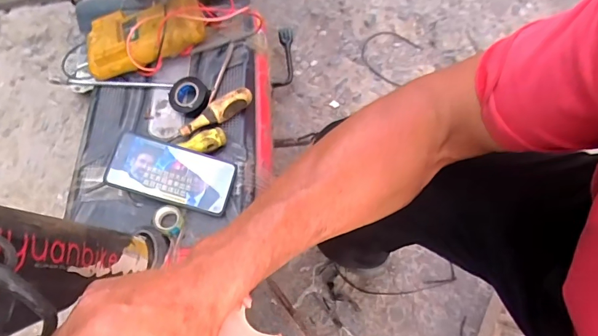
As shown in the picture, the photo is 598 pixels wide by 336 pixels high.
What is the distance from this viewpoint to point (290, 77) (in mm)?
1038

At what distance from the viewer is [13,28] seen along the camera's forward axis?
3.919 ft

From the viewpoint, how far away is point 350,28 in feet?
3.837

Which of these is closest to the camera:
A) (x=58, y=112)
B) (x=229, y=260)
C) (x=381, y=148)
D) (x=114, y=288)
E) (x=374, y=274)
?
(x=114, y=288)

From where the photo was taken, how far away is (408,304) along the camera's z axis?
82.7 centimetres

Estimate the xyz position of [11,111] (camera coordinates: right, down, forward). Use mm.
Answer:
(-770, -151, 1050)

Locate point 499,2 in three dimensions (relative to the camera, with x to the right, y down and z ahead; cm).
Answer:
(55.7, -46.2, 115.4)

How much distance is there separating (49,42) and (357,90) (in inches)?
35.97

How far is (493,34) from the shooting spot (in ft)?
3.658

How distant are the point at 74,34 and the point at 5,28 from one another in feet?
0.698

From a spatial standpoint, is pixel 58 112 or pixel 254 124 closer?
pixel 254 124

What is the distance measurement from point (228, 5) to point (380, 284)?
62.7cm

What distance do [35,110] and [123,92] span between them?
59.5cm

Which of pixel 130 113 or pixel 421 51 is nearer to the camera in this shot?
pixel 130 113

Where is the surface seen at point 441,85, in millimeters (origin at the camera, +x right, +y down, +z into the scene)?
(113, -66, 327)

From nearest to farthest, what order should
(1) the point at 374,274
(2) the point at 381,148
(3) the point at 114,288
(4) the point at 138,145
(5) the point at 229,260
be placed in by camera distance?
(3) the point at 114,288
(5) the point at 229,260
(2) the point at 381,148
(4) the point at 138,145
(1) the point at 374,274

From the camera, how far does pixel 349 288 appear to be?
2.785ft

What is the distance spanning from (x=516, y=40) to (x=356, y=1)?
0.968 m

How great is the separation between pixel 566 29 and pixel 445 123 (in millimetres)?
98

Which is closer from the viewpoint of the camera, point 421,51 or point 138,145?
point 138,145

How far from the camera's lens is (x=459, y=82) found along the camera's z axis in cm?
32.2

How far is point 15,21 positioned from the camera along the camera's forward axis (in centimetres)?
119.5

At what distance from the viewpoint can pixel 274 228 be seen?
0.969ft
